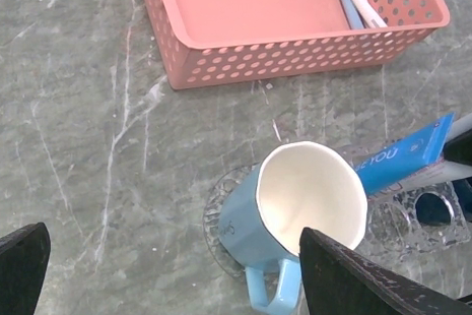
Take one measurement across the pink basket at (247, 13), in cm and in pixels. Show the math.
Physical size ≈ 30.1 cm
Opposite edges: (148, 13), (449, 13)
Apparent size = 449 − 148 = 301 px
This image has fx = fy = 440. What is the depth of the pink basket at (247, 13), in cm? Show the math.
Depth = focal length × physical size ÷ apparent size = 440 × 30.1 ÷ 301 = 44.0 cm
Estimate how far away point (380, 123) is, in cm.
47.8
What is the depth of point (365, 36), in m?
0.412
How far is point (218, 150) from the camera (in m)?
0.415
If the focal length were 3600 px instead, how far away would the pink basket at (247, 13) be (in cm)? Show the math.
Depth = focal length × physical size ÷ apparent size = 3600 × 30.1 ÷ 301 = 360.0 cm
